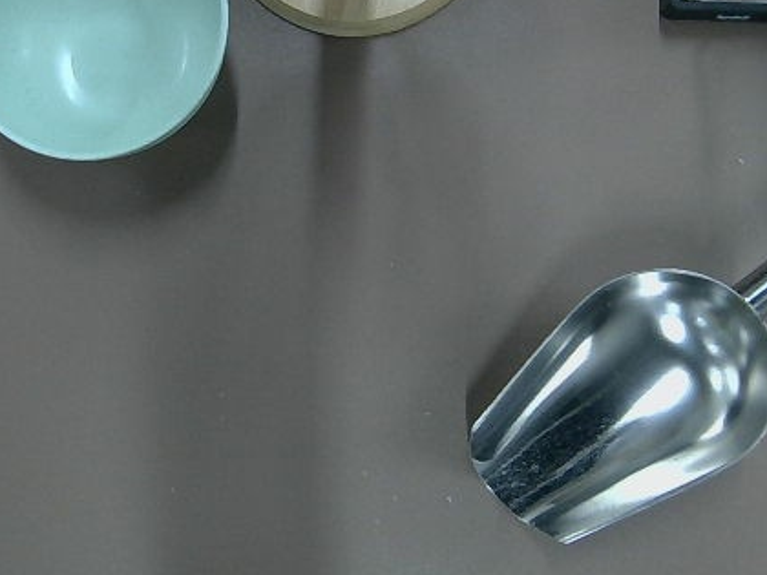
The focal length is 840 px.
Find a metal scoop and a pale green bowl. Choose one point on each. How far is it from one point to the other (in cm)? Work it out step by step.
Metal scoop: at (654, 387), depth ≈ 40.0 cm
Pale green bowl: at (90, 6), depth ≈ 45.2 cm
Difference in the image plane ≈ 34.1 cm
Depth difference = 45.2 - 40.0 = 5.2 cm
Total distance = √(difference in the image plane² + depth difference²) = √(34.1² + 5.2²) = 34.5 cm
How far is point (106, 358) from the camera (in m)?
0.444
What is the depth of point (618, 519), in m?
0.396
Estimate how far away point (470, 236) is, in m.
0.436
